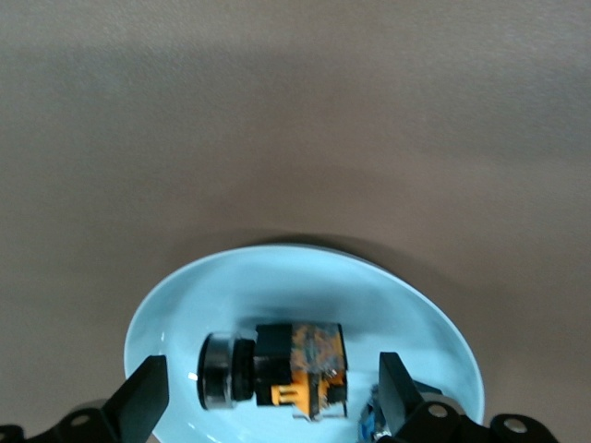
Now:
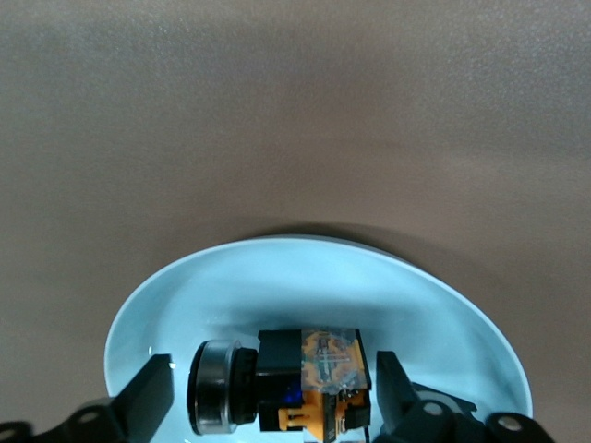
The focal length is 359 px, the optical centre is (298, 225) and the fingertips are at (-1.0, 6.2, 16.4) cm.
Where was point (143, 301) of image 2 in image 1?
[159, 298]
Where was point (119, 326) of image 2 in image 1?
[139, 319]
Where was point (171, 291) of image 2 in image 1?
[183, 289]
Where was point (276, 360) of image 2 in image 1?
[270, 348]
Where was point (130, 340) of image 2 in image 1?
[148, 330]
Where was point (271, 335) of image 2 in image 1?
[267, 328]
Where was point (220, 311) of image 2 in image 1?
[224, 307]
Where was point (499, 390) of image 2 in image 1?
[458, 378]
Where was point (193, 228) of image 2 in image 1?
[202, 237]
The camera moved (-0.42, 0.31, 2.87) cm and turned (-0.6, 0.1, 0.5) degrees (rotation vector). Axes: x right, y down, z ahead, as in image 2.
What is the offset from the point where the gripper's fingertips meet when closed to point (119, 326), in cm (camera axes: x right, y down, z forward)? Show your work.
Same point in image 1: (139, 319)
Lens distortion: small
Corrected for the turn = (139, 319) rotated by (0.6, -0.1, -0.5) degrees = (139, 316)
Parallax in x = 139 - 119 = 20 px
Pixels from centre = 139 - 298 = -159 px
Depth = (focal length × move right - pixels from centre × move ahead) / parallax = (359 × (-0.42) - (-159) × 2.87) / 20 = (-150.78 - (-456.33)) / 20 = 305.55 / 20 = 15.3 cm
Right of the camera = (x - centre x) × depth / focal length = (119 - 298) × 15.3 / 359 = -7.6 cm
Down from the camera = (y - centre y) × depth / focal length = (326 - 225) × 15.3 / 359 = 4.3 cm
Offset = (right, down, depth) - fingertips = (-7.6, 4.3, 15.3) - (-1.0, 6.2, 16.4) = (-6.6, -1.9, -1.1) cm
Would closing now pinch that exact spot? no
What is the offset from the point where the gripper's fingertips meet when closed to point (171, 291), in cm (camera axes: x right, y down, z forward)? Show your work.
Same point in image 1: (183, 289)
Lens distortion: small
Corrected for the turn = (183, 289) rotated by (0.6, -0.1, -0.5) degrees = (183, 286)
Parallax in x = 183 - 171 = 12 px
Pixels from centre = 183 - 298 = -115 px
Depth = (focal length × move right - pixels from centre × move ahead) / parallax = (359 × (-0.42) - (-115) × 2.87) / 12 = (-150.78 - (-330.05)) / 12 = 179.27 / 12 = 14.9 cm
Right of the camera = (x - centre x) × depth / focal length = (171 - 298) × 14.9 / 359 = -5.3 cm
Down from the camera = (y - centre y) × depth / focal length = (291 - 225) × 14.9 / 359 = 2.7 cm
Offset = (right, down, depth) - fingertips = (-5.3, 2.7, 14.9) - (-1.0, 6.2, 16.4) = (-4.3, -3.5, -1.5) cm
Would closing now pinch that exact spot? no
